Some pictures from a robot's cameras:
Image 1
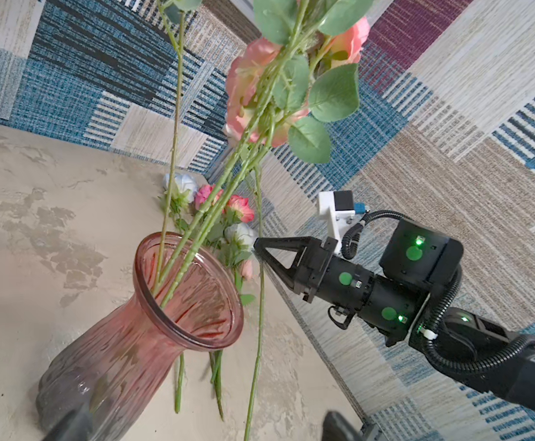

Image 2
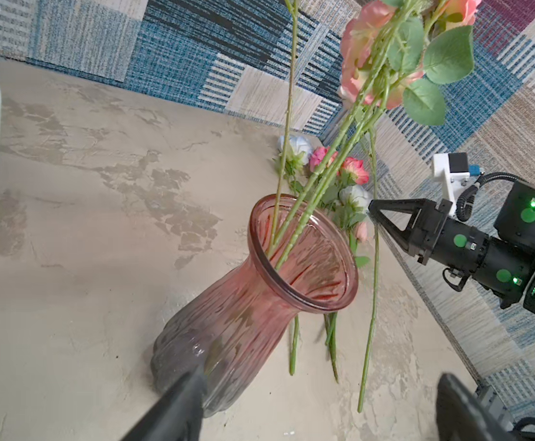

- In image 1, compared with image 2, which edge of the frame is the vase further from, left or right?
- Right.
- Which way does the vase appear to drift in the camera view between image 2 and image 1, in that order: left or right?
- Left.
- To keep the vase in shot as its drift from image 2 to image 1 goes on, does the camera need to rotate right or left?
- Left.
